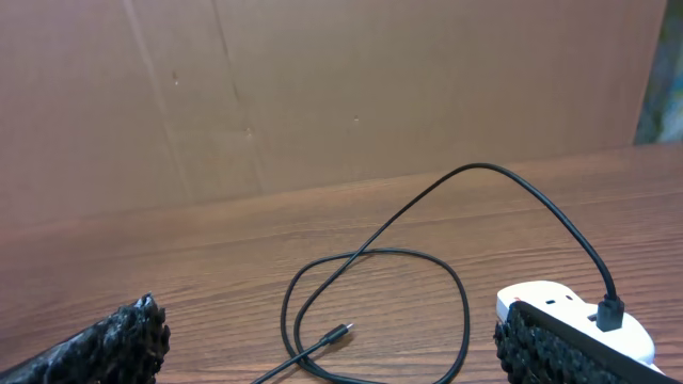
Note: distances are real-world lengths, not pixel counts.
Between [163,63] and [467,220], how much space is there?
1.767ft

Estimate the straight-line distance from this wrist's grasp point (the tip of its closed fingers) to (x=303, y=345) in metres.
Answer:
0.252

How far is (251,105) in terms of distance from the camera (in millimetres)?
592

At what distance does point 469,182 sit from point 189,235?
459 millimetres

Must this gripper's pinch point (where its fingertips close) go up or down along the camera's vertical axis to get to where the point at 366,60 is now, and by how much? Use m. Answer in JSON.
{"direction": "up", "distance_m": 0.243}

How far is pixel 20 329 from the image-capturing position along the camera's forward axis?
402 millimetres

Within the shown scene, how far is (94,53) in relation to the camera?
570mm

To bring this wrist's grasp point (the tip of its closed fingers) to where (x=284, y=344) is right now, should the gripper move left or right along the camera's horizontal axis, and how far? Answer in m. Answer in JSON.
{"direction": "left", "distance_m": 0.050}

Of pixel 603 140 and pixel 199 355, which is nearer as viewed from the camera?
pixel 199 355

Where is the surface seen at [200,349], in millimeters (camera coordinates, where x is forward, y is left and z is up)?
(334, 134, -154)

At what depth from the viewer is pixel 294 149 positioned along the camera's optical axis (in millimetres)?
620

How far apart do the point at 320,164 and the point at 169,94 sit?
0.287 meters

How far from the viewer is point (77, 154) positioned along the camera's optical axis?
0.642m

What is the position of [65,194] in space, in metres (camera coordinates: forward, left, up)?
(0.677, 0.539, -0.009)

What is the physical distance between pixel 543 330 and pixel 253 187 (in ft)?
2.009

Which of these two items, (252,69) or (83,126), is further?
(83,126)

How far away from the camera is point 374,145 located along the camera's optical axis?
61.0 centimetres

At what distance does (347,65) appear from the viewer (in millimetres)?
559

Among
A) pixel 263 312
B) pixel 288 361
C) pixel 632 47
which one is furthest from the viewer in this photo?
pixel 632 47

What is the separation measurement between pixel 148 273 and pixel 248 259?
140 millimetres

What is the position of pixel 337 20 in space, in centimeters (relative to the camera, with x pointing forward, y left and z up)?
(53.4, 0.1, 26.2)

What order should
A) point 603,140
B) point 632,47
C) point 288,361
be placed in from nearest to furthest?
point 288,361
point 632,47
point 603,140

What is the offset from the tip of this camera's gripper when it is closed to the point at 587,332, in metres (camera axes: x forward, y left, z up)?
(0.128, -0.162, -0.058)

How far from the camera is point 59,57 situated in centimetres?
57.5

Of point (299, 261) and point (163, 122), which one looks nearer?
point (299, 261)

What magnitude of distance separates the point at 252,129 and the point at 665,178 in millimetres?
634

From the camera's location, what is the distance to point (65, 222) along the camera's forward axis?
2.227ft
